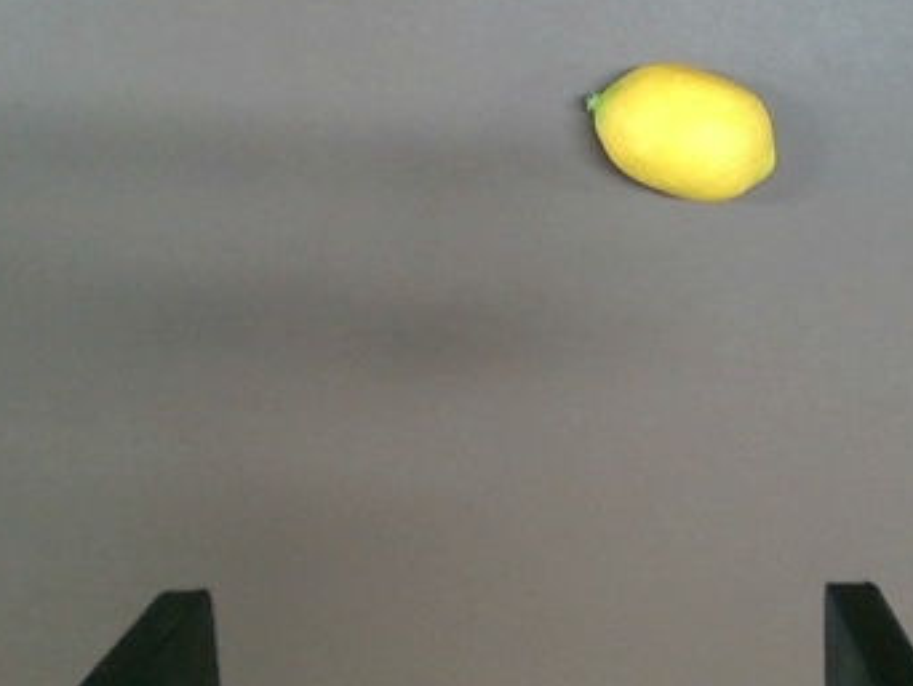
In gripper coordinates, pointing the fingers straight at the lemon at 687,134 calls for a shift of 6 cm to the right and 6 cm up.
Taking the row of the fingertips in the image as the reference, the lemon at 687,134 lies above it.
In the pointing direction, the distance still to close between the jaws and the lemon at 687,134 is 32 cm.
